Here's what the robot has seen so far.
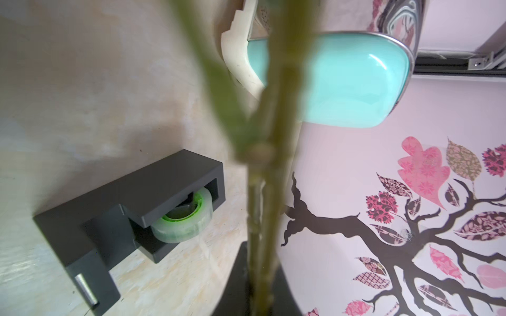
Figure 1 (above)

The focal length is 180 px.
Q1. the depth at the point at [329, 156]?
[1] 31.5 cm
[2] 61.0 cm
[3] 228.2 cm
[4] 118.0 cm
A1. [2]

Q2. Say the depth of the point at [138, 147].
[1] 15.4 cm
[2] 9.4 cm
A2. [1]

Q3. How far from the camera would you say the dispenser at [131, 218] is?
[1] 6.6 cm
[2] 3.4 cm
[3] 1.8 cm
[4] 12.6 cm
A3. [4]

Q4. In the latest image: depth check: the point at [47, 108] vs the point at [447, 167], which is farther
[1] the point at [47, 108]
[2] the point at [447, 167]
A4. [2]

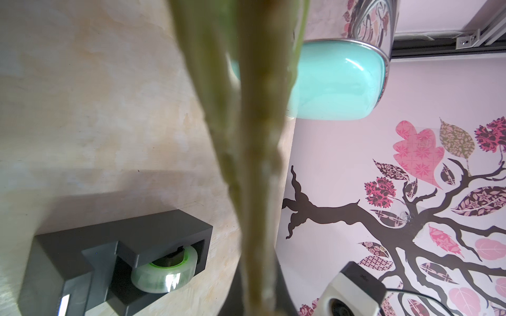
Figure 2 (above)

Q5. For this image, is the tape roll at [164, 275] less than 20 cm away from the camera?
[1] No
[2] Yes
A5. [2]

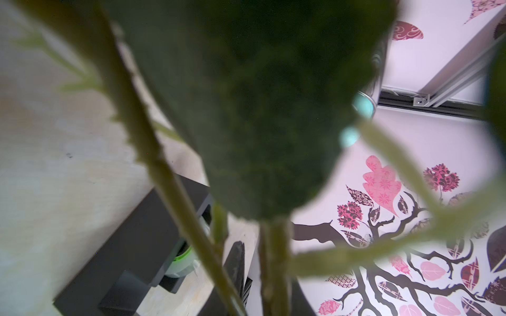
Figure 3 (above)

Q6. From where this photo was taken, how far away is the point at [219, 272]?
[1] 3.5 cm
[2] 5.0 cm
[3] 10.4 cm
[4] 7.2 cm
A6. [4]

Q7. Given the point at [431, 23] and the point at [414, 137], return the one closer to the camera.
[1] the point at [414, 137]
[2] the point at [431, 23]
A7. [2]

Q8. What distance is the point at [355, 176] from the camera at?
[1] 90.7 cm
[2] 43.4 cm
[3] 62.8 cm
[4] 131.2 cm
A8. [3]

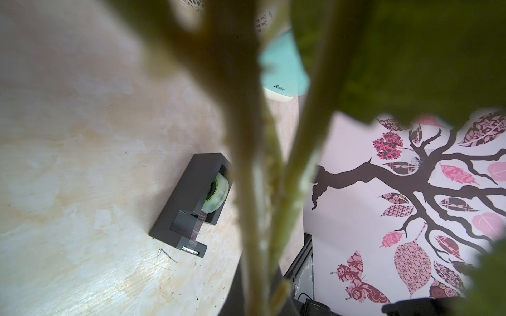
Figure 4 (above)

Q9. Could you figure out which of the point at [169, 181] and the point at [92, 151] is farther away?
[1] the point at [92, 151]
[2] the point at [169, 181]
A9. [2]

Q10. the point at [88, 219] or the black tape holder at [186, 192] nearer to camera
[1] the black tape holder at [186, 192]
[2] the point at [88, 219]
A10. [2]

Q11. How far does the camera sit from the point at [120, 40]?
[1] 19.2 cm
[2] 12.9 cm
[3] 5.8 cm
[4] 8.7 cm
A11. [1]

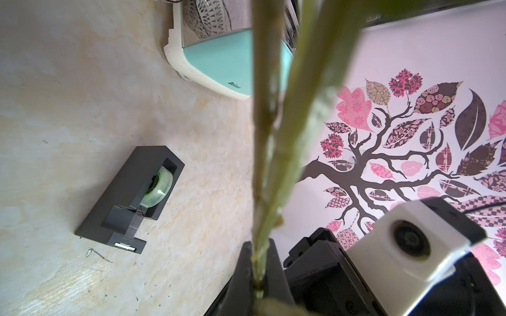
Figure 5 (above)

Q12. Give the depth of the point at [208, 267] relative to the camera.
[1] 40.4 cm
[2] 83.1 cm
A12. [1]

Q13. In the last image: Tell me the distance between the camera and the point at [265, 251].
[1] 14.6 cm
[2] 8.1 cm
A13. [2]

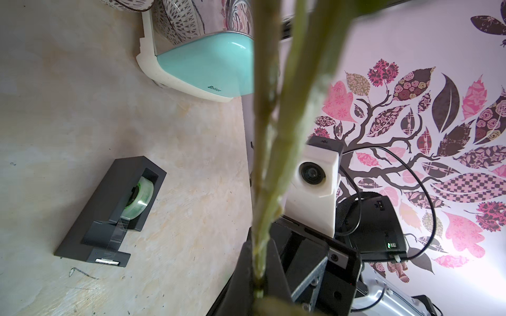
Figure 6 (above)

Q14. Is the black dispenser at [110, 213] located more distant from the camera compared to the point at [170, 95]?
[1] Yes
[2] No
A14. [2]

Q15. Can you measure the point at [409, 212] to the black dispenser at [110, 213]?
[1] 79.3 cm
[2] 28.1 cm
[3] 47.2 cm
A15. [1]

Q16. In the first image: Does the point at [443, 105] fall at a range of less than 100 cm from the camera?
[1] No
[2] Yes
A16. [2]

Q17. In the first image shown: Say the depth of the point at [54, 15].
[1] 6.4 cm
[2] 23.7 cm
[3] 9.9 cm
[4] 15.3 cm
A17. [3]

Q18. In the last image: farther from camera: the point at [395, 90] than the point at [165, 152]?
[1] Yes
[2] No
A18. [1]

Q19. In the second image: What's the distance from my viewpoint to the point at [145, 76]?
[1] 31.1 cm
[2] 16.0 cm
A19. [2]

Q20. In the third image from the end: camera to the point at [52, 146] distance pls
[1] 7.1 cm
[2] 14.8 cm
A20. [2]

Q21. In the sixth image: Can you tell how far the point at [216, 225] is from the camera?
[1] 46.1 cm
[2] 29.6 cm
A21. [1]

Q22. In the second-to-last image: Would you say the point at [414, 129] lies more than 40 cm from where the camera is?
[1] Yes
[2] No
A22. [1]

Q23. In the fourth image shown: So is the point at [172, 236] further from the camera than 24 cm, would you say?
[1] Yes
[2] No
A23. [2]

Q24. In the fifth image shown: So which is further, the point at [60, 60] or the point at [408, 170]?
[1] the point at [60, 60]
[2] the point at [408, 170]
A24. [2]

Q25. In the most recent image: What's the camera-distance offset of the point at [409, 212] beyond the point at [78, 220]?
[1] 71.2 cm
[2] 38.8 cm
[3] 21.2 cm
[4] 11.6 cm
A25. [2]

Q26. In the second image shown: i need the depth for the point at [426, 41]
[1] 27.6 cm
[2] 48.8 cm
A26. [2]

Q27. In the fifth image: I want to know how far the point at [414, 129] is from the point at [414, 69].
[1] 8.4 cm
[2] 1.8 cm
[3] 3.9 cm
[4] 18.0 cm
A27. [4]

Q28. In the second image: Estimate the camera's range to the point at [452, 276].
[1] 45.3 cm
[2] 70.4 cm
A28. [1]

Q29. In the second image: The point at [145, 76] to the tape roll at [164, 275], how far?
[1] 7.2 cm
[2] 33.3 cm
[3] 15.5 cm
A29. [3]

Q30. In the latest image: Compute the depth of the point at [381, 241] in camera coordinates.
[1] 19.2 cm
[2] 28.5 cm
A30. [1]

